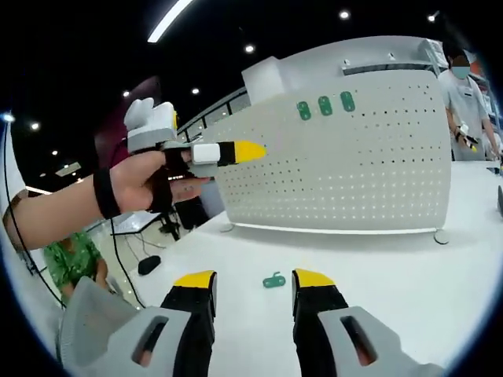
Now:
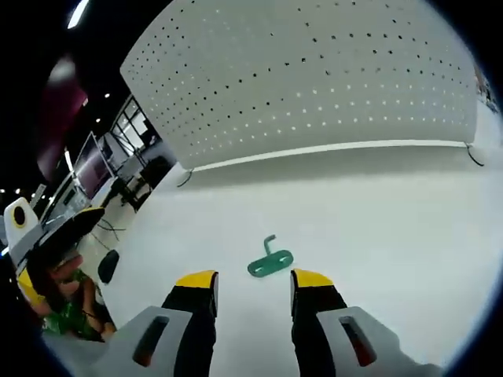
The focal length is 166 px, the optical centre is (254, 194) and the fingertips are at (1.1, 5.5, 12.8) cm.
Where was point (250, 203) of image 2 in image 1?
[271, 254]
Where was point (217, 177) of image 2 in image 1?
[253, 234]
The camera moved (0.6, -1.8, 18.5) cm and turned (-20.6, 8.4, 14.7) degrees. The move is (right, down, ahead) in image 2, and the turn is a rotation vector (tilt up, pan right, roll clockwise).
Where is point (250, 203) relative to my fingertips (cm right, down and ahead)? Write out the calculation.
Match in image 1: (271, 254)
Lens distortion: too large to triangulate
Depth by eye ≈ 24.3 cm
Right of the camera = (x - centre x) * depth / focal length = (250 - 254) * 24.3 / 166 = -0.6 cm
Down from the camera = (y - centre y) * depth / focal length = (203 - 194) * 24.3 / 166 = 1.3 cm
Offset = (right, down, depth) - fingertips = (-0.6, 1.3, 24.3) - (1.1, 5.5, 12.8) = (-1.7, -4.2, 11.5) cm
Would closing now pinch that exact spot? no
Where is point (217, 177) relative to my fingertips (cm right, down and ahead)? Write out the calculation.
Match in image 1: (253, 234)
Lens distortion: too large to triangulate
Depth by eye ≈ 34.5 cm
Right of the camera ≈ -7.8 cm
Down from the camera ≈ -3.7 cm
Offset = (right, down, depth) - fingertips = (-7.8, -3.7, 34.5) - (1.1, 5.5, 12.8) = (-8.9, -9.2, 21.7) cm
Would closing now pinch that exact spot? no
